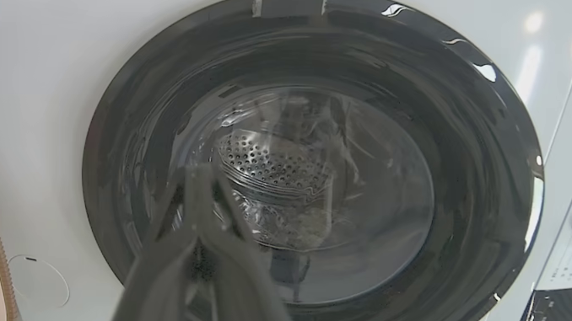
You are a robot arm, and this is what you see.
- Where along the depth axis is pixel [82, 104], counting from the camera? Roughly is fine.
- 47 centimetres
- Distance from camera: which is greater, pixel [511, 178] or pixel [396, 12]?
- pixel [511, 178]
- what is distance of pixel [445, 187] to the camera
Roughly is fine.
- 49 centimetres
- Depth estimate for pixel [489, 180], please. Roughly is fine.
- 47 centimetres
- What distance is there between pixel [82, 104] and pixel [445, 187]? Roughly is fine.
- 43 centimetres
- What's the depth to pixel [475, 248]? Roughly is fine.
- 50 centimetres
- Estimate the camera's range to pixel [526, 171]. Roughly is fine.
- 48 centimetres
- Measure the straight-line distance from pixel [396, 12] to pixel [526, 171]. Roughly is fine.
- 22 centimetres
